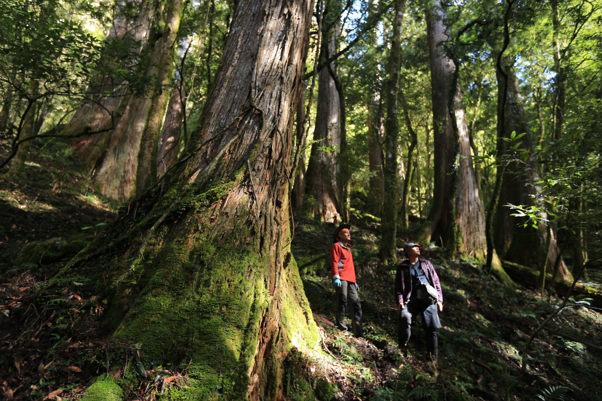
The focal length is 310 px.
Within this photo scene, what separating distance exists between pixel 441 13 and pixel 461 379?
515 inches

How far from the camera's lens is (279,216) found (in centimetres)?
376

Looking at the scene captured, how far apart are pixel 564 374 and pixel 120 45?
9.60 m

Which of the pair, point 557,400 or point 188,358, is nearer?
point 188,358

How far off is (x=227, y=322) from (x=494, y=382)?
14.5 feet

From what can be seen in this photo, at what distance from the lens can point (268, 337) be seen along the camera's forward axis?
310 cm

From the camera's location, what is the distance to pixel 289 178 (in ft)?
13.0

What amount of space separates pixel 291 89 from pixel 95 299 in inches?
122

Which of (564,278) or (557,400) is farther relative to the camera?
(564,278)

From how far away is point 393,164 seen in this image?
25.4ft

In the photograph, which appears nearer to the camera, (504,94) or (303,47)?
(303,47)

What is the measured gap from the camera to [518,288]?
895 cm

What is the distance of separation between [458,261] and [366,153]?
4857 millimetres

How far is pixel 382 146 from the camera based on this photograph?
1003 cm

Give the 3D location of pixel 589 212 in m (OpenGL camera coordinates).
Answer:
(3.72, -0.16, -3.97)

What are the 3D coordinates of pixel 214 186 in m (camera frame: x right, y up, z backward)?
(-0.90, 0.14, -3.22)

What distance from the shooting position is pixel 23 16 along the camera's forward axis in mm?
4203

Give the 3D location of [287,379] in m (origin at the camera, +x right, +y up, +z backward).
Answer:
(-0.13, -1.83, -3.13)

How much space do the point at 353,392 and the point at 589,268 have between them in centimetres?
1123

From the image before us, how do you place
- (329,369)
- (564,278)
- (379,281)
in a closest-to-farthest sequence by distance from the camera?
(329,369) → (379,281) → (564,278)

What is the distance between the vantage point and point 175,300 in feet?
8.98

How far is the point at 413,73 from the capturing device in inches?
603

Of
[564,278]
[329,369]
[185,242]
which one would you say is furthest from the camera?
[564,278]
